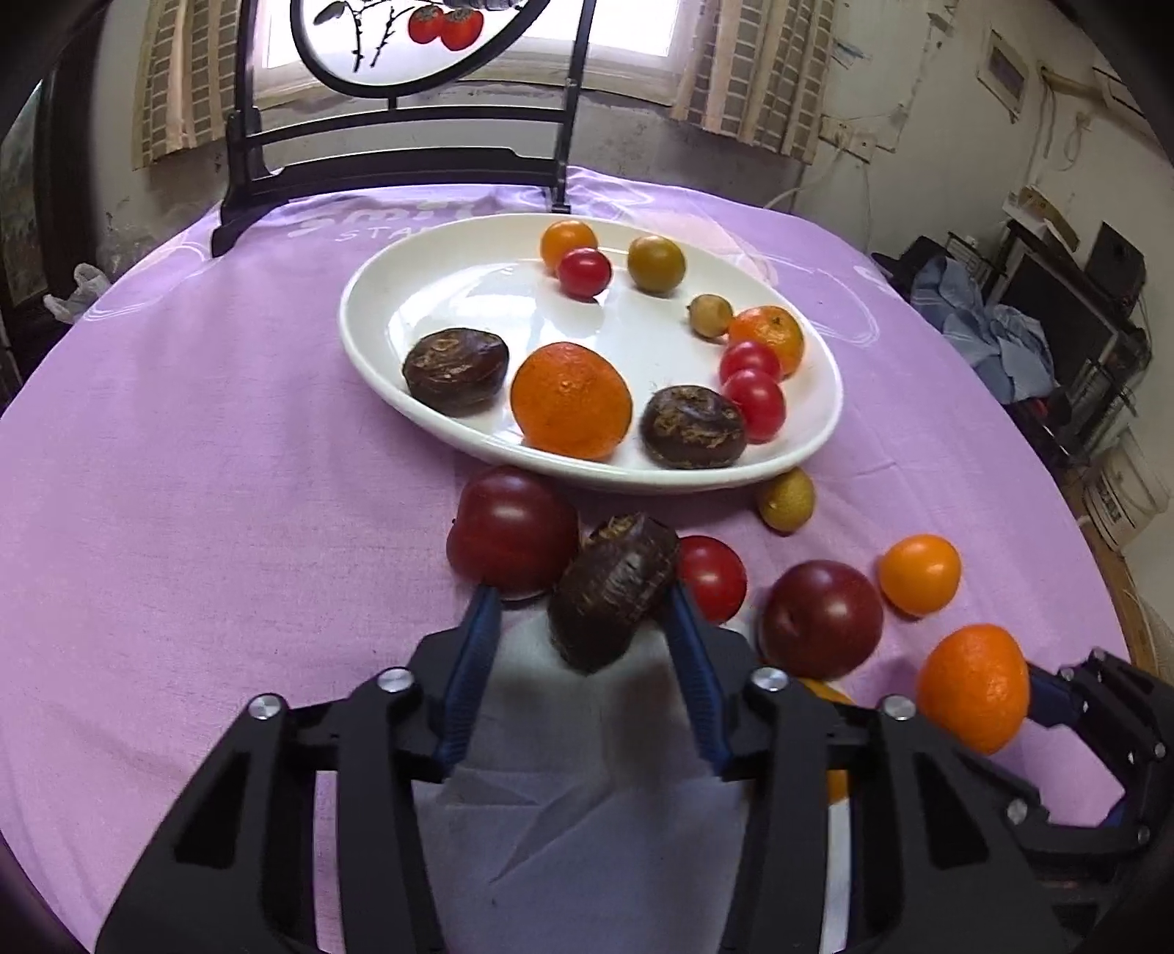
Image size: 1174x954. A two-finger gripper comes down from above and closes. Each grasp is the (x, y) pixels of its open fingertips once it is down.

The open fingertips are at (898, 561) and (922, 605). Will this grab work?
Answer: No

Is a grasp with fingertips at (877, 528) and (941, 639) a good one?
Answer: Yes

